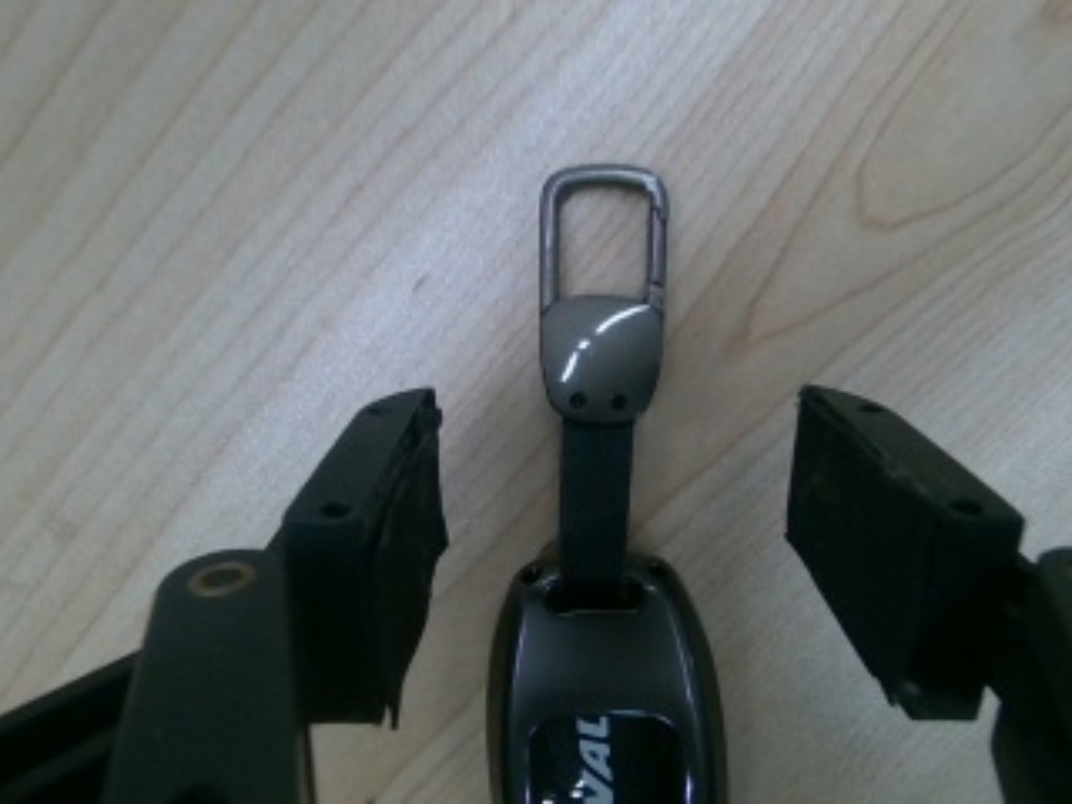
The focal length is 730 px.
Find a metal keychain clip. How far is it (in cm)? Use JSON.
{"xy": [597, 326], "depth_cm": 11.9}
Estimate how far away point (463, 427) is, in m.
0.134
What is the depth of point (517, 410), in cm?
13.3
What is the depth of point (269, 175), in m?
0.130
